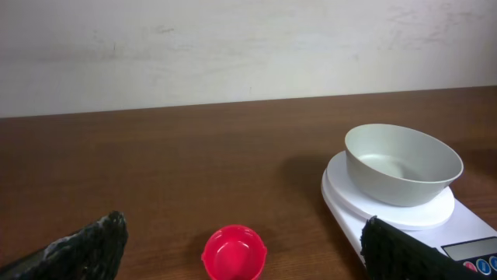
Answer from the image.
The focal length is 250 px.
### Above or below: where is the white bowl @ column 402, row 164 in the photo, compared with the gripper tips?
The white bowl @ column 402, row 164 appears above the gripper tips in the photo.

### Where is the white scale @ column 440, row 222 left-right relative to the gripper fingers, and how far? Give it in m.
It comes to 0.203 m to the right.

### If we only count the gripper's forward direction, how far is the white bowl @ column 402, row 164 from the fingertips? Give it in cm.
Looks like 21.1 cm.

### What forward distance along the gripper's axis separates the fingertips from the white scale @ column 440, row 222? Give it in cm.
I'd say 12.9 cm.

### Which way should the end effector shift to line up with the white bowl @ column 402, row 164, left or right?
That's right.

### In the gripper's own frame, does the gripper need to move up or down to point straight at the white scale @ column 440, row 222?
The gripper should go down.

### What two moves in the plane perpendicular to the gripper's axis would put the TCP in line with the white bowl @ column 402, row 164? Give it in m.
Move the gripper 0.201 m to the right and 0.101 m down.

